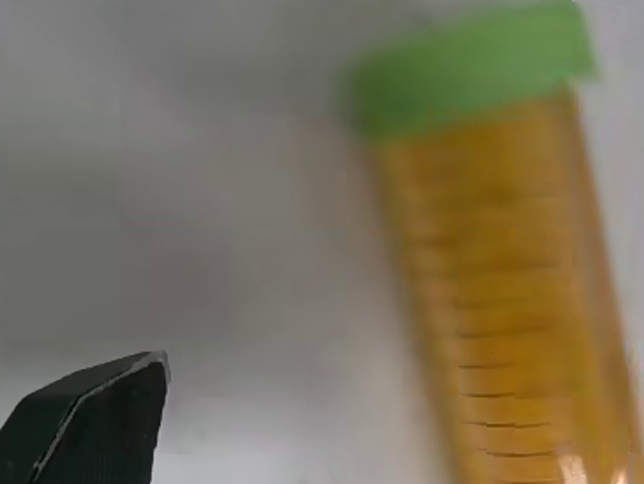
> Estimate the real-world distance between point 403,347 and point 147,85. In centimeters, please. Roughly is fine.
6 centimetres
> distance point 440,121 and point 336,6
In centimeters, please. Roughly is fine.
3 centimetres
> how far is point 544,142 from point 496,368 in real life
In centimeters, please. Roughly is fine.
4 centimetres
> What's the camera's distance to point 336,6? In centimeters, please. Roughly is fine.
12 centimetres
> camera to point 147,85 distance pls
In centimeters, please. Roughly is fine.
11 centimetres
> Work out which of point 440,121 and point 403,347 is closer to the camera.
point 440,121
